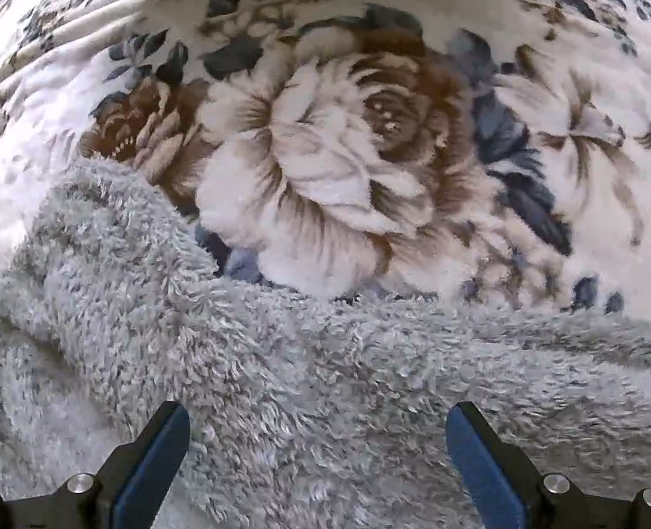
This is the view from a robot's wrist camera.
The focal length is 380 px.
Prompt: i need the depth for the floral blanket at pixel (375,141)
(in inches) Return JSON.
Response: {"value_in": 8.5}

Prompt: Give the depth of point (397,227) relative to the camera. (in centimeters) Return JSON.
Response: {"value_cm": 20.4}

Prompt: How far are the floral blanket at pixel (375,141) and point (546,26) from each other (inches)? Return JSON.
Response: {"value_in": 7.2}

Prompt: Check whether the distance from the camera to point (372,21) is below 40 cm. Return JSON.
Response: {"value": true}

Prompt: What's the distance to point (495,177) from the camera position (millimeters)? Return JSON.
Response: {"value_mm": 201}

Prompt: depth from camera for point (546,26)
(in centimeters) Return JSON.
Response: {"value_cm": 21.5}

